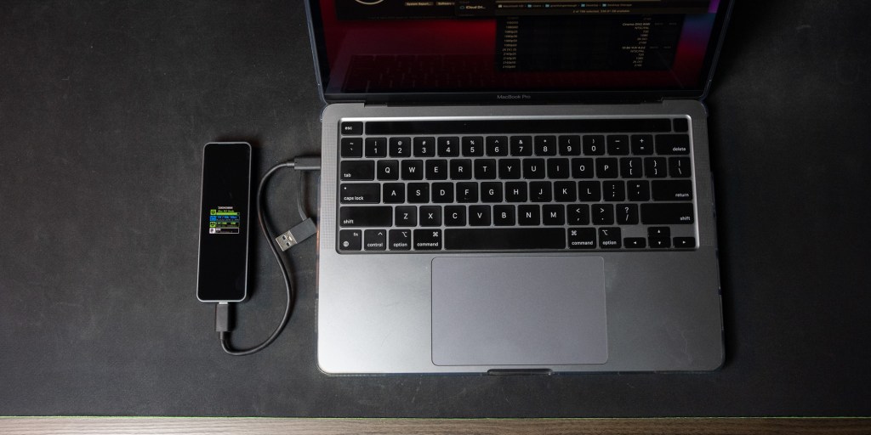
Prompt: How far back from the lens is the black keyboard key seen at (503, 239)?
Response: 60.0 centimetres

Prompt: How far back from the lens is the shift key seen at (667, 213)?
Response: 60.1 centimetres

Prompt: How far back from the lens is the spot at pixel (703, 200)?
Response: 60.2 centimetres

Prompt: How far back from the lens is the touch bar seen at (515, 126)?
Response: 61.8 centimetres

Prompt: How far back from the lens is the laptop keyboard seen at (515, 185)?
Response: 60.8 centimetres

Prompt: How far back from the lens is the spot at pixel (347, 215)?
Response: 60.2 centimetres

